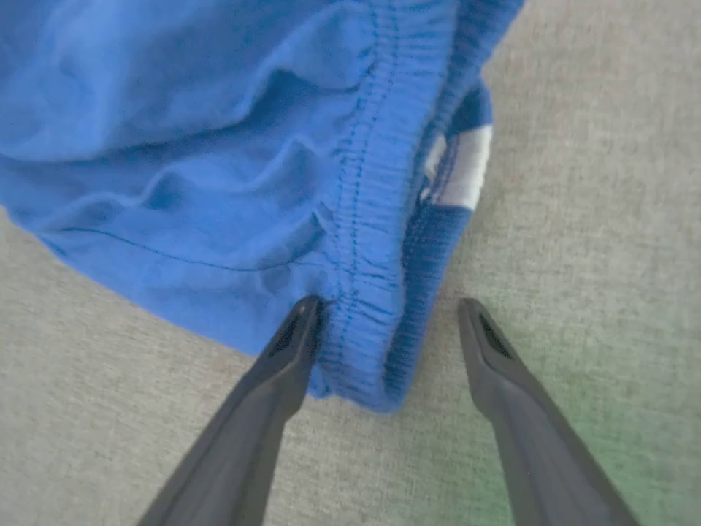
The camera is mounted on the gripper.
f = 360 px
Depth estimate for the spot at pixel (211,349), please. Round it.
The spot at pixel (211,349) appears at a camera distance of 12 cm.
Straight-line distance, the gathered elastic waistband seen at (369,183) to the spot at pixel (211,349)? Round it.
The real-world distance between the gathered elastic waistband seen at (369,183) and the spot at pixel (211,349) is approximately 8 cm.
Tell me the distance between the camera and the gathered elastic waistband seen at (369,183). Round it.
The range from the camera to the gathered elastic waistband seen at (369,183) is 9 cm.
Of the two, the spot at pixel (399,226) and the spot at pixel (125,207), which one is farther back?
Looking at the spot at pixel (399,226) and the spot at pixel (125,207), the one further back is the spot at pixel (125,207).
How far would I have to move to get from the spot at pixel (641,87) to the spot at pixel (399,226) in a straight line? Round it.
The spot at pixel (641,87) and the spot at pixel (399,226) are 9 cm apart.
